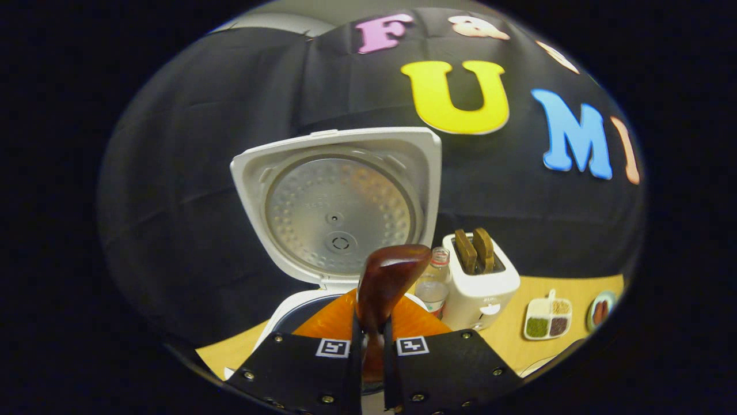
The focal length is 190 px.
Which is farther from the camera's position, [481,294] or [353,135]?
[481,294]

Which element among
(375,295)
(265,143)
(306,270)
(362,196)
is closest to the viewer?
(375,295)

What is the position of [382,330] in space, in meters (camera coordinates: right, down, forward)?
(0.007, 0.082, 0.090)

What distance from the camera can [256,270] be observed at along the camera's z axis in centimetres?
80.2

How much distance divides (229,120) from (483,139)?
113.3 centimetres

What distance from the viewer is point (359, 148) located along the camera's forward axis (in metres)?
0.167

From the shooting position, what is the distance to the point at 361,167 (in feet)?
0.577

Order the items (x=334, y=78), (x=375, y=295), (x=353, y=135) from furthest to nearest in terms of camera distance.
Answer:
(x=334, y=78) → (x=353, y=135) → (x=375, y=295)

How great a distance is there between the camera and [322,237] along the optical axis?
21.7 centimetres

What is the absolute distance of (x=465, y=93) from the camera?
1.290 ft

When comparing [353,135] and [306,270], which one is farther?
[306,270]

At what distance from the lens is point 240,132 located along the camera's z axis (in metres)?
0.692

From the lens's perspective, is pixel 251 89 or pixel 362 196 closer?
pixel 362 196

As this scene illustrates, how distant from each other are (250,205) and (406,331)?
206mm

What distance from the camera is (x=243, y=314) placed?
643 millimetres

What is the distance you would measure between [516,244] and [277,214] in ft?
2.116

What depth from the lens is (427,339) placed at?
0.208ft

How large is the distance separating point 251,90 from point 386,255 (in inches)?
43.90

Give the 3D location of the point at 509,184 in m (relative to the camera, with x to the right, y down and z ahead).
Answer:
(0.411, -0.086, 0.429)

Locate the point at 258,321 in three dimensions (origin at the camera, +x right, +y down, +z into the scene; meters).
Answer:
(-0.608, 0.684, 0.696)

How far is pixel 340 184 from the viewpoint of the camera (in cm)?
18.5

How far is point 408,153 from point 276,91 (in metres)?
0.869
